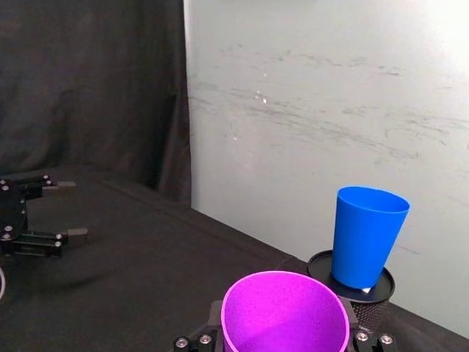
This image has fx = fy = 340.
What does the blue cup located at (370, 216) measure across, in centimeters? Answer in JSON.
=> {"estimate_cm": 5.2}
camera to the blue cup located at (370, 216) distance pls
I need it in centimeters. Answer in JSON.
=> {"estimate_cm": 27.5}
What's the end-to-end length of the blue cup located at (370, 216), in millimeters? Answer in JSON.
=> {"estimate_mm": 98}
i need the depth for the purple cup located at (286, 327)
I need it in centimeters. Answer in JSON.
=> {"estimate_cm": 16.7}
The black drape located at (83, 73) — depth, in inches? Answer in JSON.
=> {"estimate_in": 29.1}
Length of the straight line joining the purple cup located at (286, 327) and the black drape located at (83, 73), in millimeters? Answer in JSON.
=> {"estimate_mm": 777}
